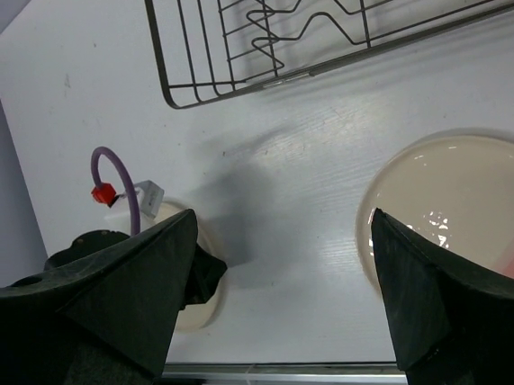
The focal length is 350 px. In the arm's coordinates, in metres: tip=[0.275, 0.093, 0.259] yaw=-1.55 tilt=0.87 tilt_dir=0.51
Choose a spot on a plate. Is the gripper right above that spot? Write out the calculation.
Plate: pixel (482, 197)
Where the gripper would land: (410, 164)
Error right in the image ≈ 0.068 m
Error up in the image ≈ -0.028 m
Image right, in the arm's axes = (cos(yaw), sin(yaw)) = (cos(-1.55), sin(-1.55)) = (0.021, -1.000)
Image up, in the arm's axes = (-sin(yaw), cos(yaw)) = (1.000, 0.021)
Move = error right × image right + error up × image up = 0.068 × (0.021, -1.000) + (-0.028) × (1.000, 0.021) = (-0.027, -0.069) m
Goal = tip + move = (0.275, 0.093) + (-0.027, -0.069) = (0.248, 0.024) m
Length of the move = √((-0.027)² + (-0.069)²) = 0.074 m
Lined up (within 0.02 m)? 0.074 ≥ 0.02, so no
